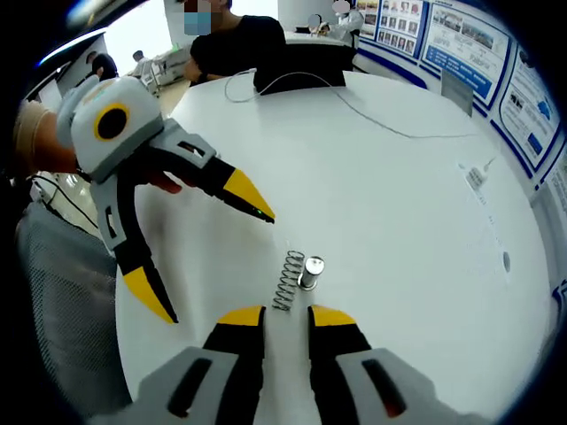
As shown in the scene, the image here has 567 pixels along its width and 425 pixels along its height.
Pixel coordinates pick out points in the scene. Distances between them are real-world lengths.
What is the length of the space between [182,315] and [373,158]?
0.975ft

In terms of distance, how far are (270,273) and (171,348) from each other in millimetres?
127

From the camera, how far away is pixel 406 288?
147mm

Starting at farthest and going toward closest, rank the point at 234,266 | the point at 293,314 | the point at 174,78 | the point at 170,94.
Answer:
the point at 174,78, the point at 170,94, the point at 234,266, the point at 293,314

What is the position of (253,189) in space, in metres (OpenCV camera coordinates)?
(-0.025, -0.021, 0.138)

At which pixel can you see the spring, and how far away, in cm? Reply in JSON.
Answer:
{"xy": [290, 278], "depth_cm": 15.7}

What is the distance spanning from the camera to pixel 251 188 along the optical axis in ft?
0.45

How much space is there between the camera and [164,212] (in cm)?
19.3

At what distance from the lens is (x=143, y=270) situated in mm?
96

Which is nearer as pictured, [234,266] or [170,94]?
[234,266]

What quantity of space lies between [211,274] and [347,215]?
147 mm

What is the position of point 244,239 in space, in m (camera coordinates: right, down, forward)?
(-0.041, 0.020, 0.176)

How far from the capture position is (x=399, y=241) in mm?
172

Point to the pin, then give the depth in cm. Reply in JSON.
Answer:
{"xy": [311, 269], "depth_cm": 10.5}

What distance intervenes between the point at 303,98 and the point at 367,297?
14.41 inches

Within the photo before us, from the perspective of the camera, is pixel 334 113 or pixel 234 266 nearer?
pixel 234 266

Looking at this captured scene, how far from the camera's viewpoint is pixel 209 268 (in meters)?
0.16

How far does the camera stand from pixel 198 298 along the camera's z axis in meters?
0.15

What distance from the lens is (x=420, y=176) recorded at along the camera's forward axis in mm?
220
